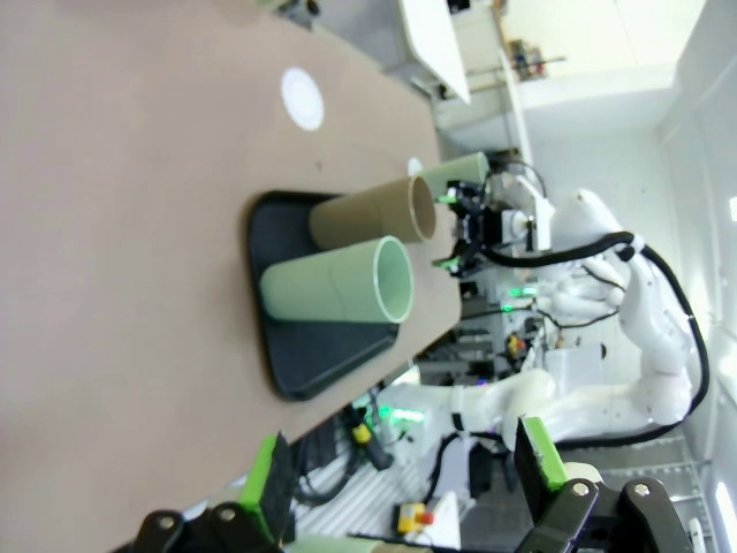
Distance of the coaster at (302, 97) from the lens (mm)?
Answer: Roughly 577 mm.
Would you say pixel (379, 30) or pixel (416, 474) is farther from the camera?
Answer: Pixel (379, 30).
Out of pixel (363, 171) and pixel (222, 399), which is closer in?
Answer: Pixel (222, 399).
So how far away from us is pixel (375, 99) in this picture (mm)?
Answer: Roughly 789 mm.
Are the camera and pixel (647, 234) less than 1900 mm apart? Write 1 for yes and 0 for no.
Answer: 0
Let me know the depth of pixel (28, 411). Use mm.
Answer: Roughly 231 mm.
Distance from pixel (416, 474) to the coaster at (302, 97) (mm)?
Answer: Roughly 1032 mm.
